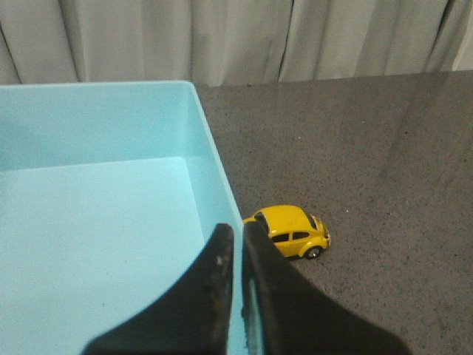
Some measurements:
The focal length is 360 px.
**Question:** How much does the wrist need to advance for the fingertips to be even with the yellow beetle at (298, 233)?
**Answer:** approximately 7.9 inches

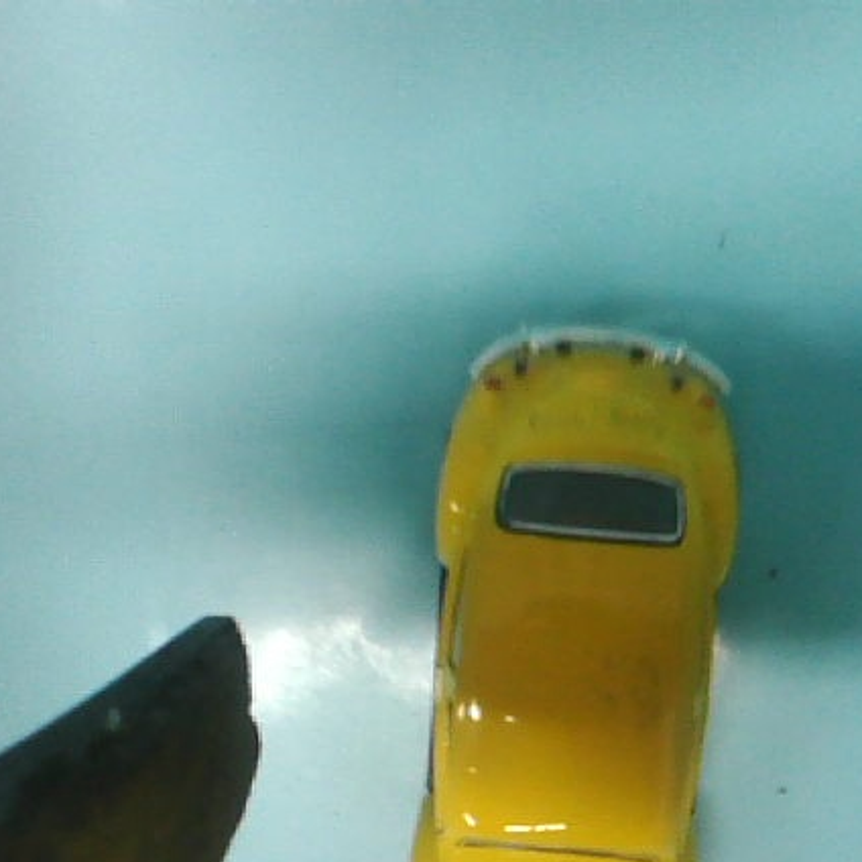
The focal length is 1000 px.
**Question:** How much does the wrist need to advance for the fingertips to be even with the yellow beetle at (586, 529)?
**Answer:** approximately 1.2 inches

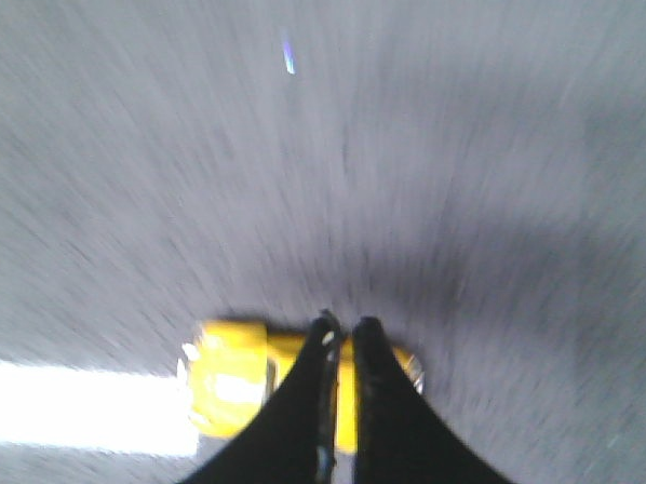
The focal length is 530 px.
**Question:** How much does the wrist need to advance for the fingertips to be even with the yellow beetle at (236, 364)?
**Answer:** approximately 4.2 inches

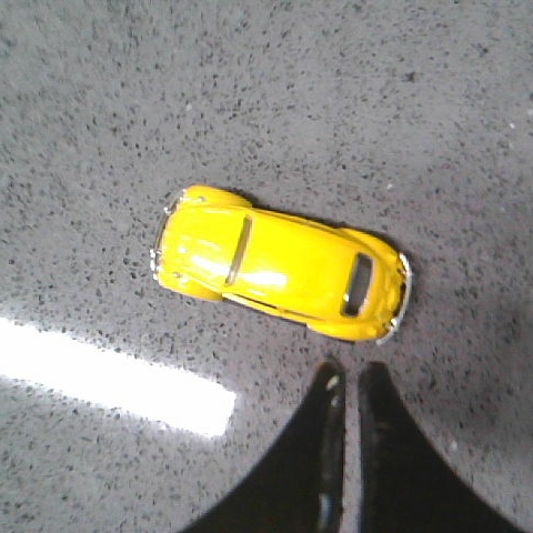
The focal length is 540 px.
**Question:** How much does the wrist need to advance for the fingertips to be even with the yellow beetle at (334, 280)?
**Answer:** approximately 3.8 inches

